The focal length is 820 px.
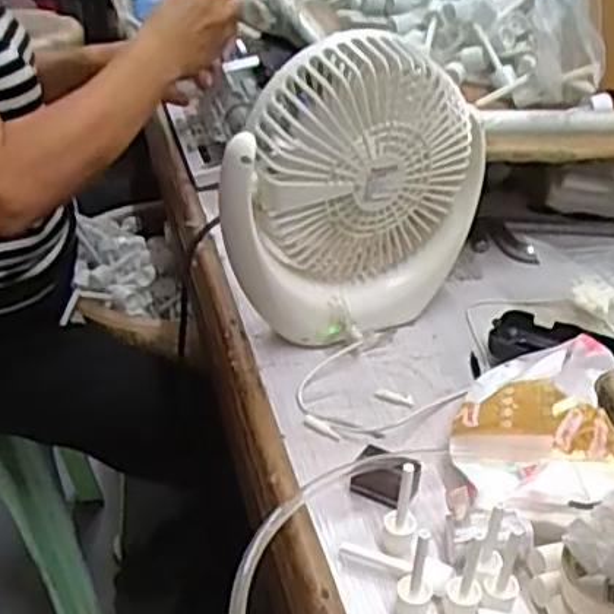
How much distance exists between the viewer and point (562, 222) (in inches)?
33.39

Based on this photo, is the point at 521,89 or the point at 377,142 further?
the point at 521,89

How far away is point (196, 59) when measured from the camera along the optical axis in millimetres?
848

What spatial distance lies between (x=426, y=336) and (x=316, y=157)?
0.176m

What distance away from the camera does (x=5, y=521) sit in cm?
139.4

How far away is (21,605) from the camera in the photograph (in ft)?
4.234

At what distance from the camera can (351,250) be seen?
0.627m

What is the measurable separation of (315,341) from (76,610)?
2.536 feet

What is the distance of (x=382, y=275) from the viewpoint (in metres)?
0.657

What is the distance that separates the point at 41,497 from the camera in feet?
3.448

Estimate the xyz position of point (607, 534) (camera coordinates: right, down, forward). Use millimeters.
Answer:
(162, 122, 415)

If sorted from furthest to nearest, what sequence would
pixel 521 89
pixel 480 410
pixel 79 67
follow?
pixel 79 67
pixel 521 89
pixel 480 410

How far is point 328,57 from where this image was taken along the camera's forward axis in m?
0.558

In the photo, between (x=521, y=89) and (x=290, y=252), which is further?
(x=521, y=89)

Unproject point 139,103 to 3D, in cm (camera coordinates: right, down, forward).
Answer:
(-15.0, -18.2, 80.6)

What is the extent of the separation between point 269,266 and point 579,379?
9.59 inches

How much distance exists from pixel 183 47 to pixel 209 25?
0.119 ft

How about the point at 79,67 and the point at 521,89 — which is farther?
the point at 79,67

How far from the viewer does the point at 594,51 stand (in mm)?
729

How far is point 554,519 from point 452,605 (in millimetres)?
88

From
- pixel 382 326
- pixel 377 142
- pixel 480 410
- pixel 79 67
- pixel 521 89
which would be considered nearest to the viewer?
pixel 480 410

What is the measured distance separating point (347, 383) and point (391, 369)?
0.041 m

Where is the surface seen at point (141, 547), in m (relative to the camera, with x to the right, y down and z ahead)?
(-0.261, 0.384, 1.288)
